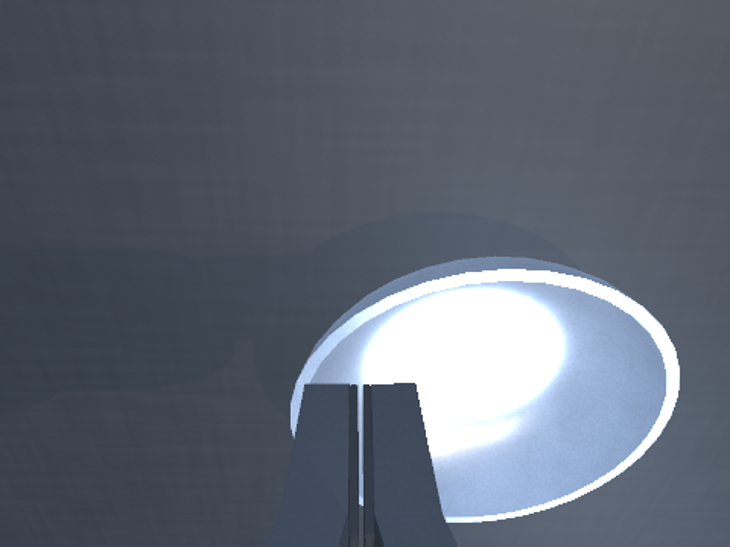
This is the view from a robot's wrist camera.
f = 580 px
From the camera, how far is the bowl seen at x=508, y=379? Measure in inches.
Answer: about 6.8in
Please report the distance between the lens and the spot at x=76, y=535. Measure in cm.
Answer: about 22.8cm
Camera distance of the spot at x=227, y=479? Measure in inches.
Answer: about 8.2in
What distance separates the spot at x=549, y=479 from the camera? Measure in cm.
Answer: about 17.7cm
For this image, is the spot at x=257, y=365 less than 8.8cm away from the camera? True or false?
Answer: false
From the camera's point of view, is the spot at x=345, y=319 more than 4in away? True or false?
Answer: true
